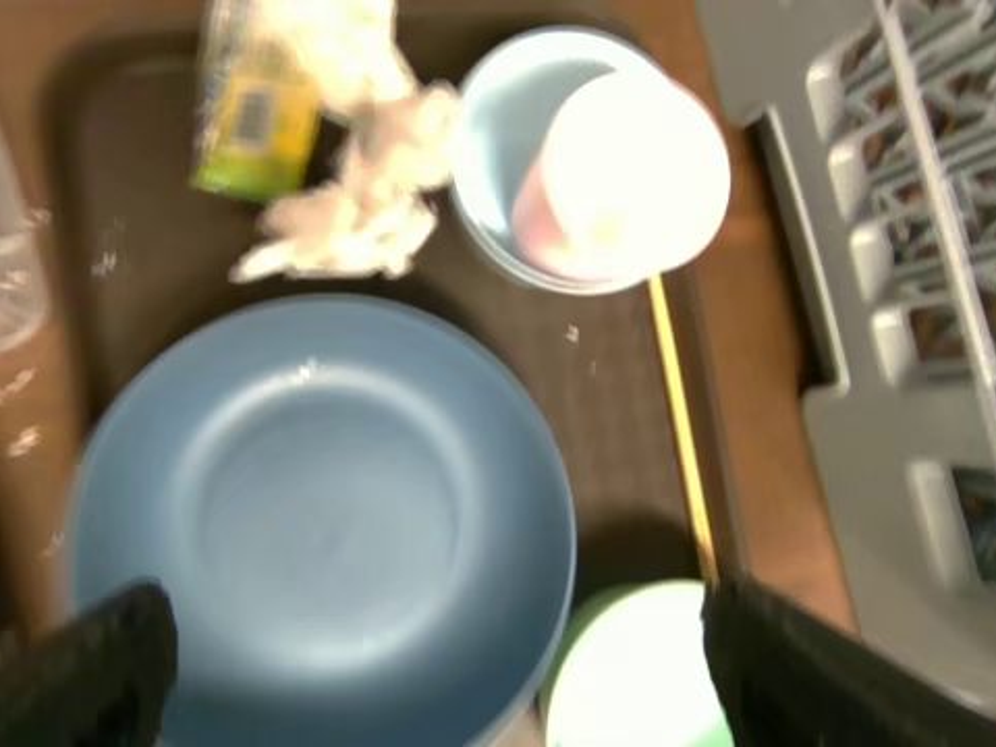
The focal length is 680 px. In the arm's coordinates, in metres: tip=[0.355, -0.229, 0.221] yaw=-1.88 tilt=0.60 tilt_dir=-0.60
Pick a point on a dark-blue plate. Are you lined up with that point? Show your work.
Dark-blue plate: at (326, 480)
Where the gripper would land, going straight down: (338, 499)
Gap right in the image ≈ -0.006 m
Gap up in the image ≈ 0.009 m
Image right, in the arm's axes = (cos(yaw), sin(yaw)) = (cos(-1.88), sin(-1.88)) = (-0.304, -0.953)
Image up, in the arm's axes = (-sin(yaw), cos(yaw)) = (0.953, -0.304)
Move = gap right × image right + gap up × image up = -0.006 × (-0.304, -0.953) + 0.009 × (0.953, -0.304) = (0.010, 0.003) m
Goal = tip + move = (0.355, -0.229) + (0.010, 0.003) = (0.365, -0.226) m
Distance to move = √(0.010² + 0.003²) = 0.010 m
Lined up (within 0.02 m)? 0.010 < 0.02, so yes
